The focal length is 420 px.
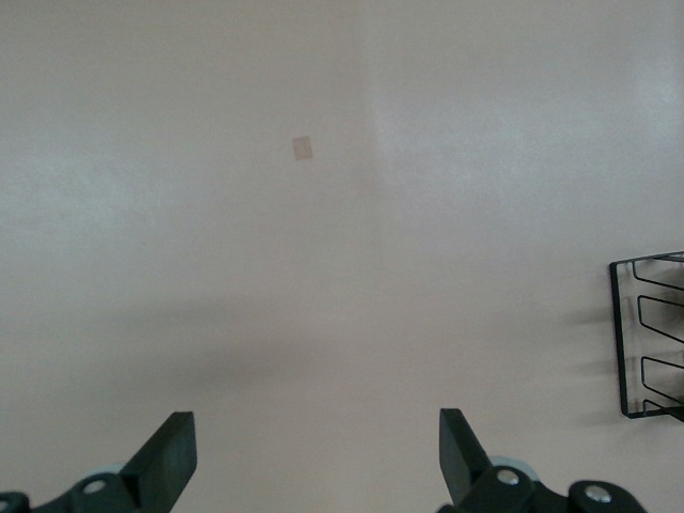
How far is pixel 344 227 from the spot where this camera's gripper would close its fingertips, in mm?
415

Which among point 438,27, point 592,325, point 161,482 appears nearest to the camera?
point 161,482

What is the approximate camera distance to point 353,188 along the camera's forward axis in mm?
560

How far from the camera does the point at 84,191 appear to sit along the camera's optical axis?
1.830 ft

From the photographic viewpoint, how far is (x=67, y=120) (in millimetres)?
549

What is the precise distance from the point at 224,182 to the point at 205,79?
0.448 ft

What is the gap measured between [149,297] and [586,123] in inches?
25.31

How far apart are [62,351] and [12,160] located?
26.8 centimetres

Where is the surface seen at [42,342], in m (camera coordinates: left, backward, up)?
(0.426, -0.577, -0.114)

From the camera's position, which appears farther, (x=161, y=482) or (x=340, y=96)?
(x=340, y=96)

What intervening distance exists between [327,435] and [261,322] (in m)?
0.189

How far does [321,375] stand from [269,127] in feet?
1.140

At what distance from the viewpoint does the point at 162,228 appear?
563mm

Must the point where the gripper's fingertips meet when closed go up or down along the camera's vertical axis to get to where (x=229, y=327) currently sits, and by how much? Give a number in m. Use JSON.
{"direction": "down", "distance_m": 0.030}

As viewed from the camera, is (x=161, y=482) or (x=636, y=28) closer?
(x=161, y=482)

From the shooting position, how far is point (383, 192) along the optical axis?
1.841 feet

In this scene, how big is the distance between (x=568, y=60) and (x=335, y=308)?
0.456 m

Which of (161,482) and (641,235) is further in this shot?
(641,235)

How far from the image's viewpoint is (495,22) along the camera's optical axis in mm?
542

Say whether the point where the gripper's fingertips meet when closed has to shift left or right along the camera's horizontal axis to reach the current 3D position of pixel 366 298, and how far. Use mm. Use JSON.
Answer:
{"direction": "right", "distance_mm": 39}

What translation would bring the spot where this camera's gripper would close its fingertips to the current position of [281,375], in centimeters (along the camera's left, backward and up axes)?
(7.9, -41.9, -9.9)

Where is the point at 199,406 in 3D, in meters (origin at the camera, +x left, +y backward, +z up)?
(0.208, -0.586, -0.207)

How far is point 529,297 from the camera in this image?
0.575 metres

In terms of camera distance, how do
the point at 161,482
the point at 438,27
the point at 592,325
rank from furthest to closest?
the point at 592,325
the point at 438,27
the point at 161,482

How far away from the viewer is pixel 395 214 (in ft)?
1.849

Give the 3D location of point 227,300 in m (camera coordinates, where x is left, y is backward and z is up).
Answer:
(0.164, -0.573, -0.055)

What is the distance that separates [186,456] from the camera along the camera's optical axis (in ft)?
0.469
